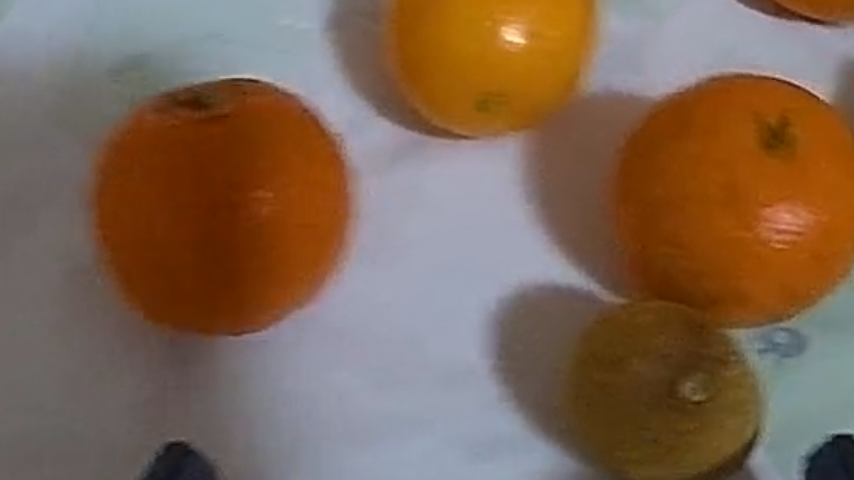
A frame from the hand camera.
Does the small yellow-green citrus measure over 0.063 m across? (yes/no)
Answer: no
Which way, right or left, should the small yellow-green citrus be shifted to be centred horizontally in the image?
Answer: left
